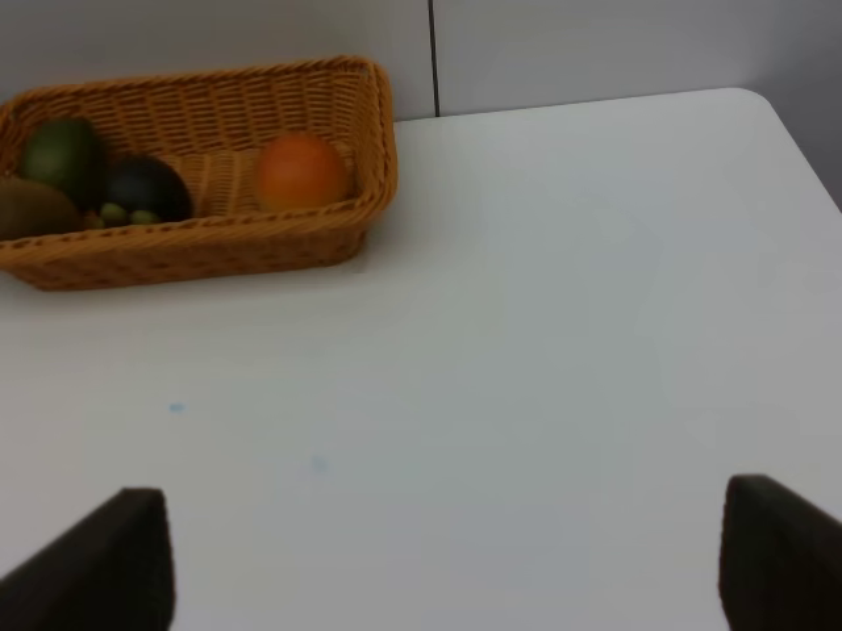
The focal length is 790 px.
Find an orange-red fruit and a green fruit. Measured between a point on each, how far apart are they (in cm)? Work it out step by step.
Orange-red fruit: at (303, 174), depth ~ 54.1 cm
Green fruit: at (62, 158), depth ~ 56.5 cm
Difference across the image ~ 17.3 cm
Depth difference = 56.5 - 54.1 = 2.4 cm
Straight-line distance = sqrt(difference across the image**2 + depth difference**2) = sqrt(17.3**2 + 2.4**2) = 17.5 cm
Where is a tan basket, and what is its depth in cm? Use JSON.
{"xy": [205, 121], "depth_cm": 62.9}
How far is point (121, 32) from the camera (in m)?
0.604
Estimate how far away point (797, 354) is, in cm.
47.1
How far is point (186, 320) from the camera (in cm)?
53.0
